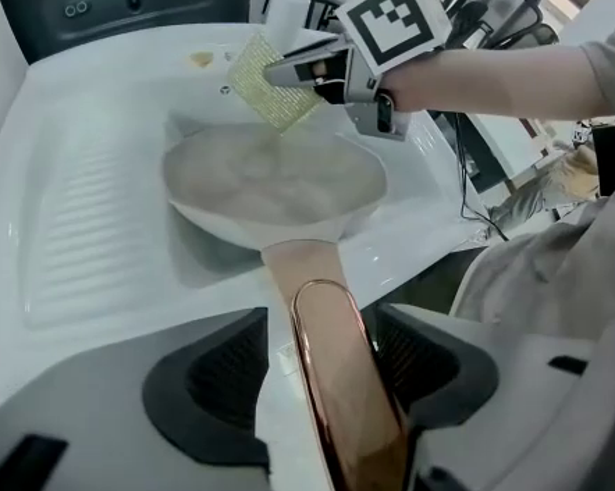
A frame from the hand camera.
Looking through the camera, point column 252, row 152 is about 33.6 cm away.
For point column 310, row 335 versus point column 312, row 130, the deeper object is point column 312, row 130.
The real-world distance between point column 146, row 324 and point column 139, row 120 is approximately 28.4 cm.
The distance between the lens and point column 139, row 120 is 23.7 cm.
The straight-line distance between point column 252, row 152 and point column 310, row 335 is 33.0 cm.
The z-distance from the camera to point column 235, row 177 is 31.6 cm.
The distance between the lens and point column 146, row 324 is 17.7 cm.
